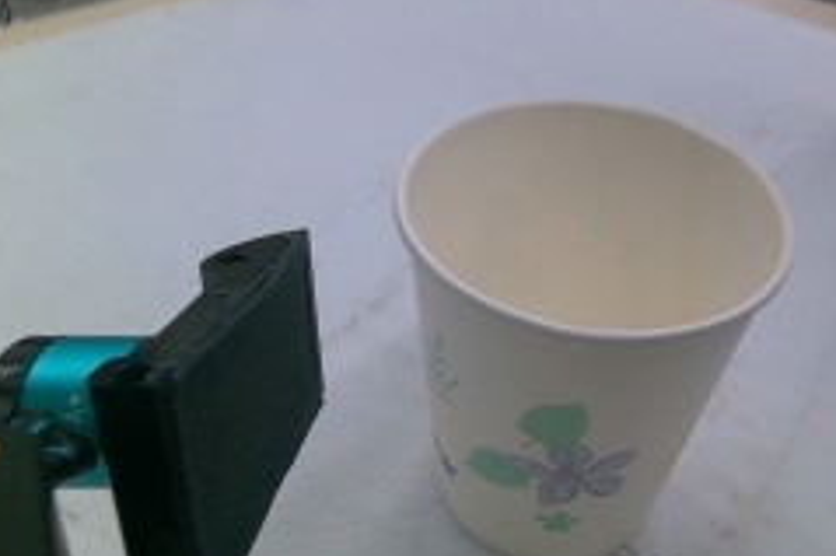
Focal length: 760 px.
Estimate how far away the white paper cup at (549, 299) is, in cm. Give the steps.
Real span ≈ 9.1 cm
Edges: (443, 490), (652, 118)
Span in pixels = √((652 - 443)² + (490 - 118)²) = 427 px
Distance from the camera = focal length × real span / span in pixels = 760 × 9.1 / 427 = 16.2 cm
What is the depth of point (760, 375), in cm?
21.9
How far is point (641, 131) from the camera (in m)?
0.160
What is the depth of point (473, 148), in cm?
15.4
